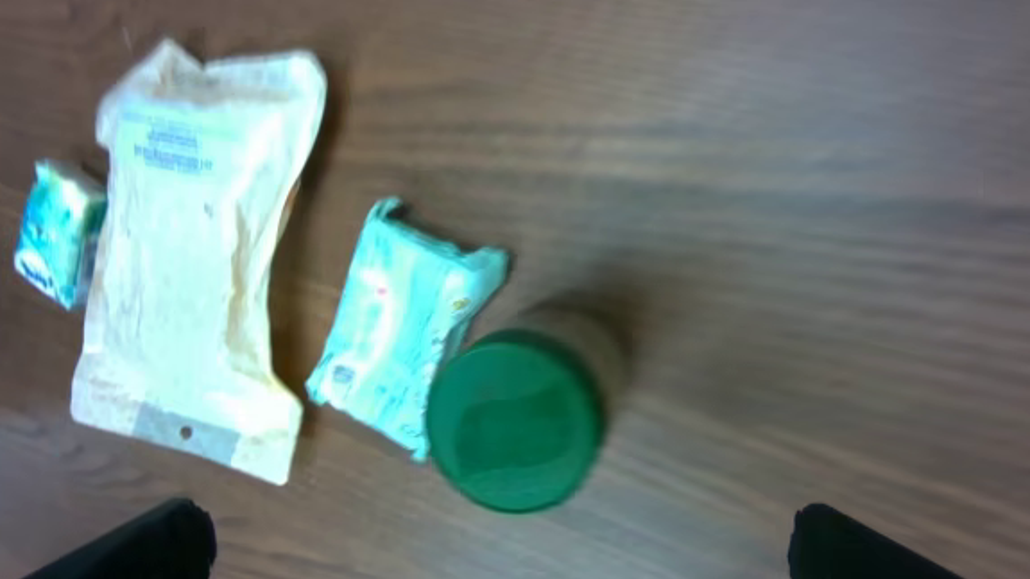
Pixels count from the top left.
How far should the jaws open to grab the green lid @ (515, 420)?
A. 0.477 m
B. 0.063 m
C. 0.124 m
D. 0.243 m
B
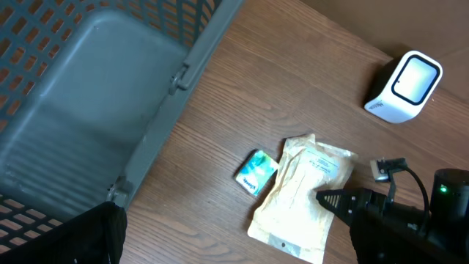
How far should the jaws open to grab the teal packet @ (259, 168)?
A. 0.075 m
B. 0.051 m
B
